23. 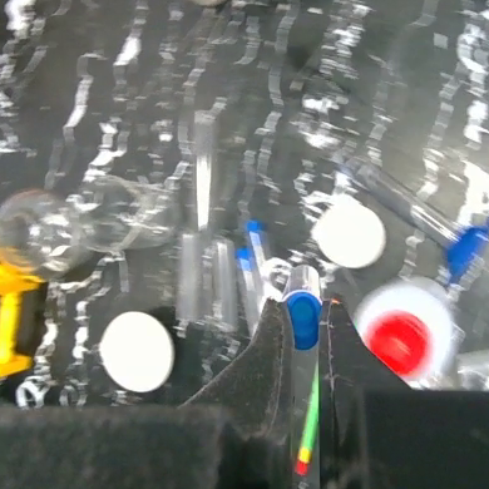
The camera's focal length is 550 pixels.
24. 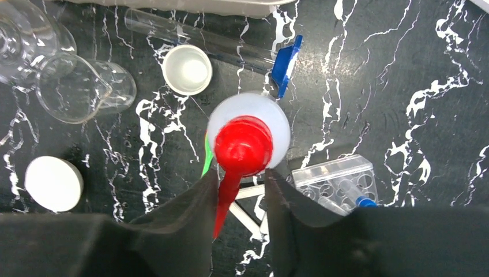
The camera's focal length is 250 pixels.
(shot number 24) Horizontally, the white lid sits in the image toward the left.
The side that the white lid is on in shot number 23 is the left.
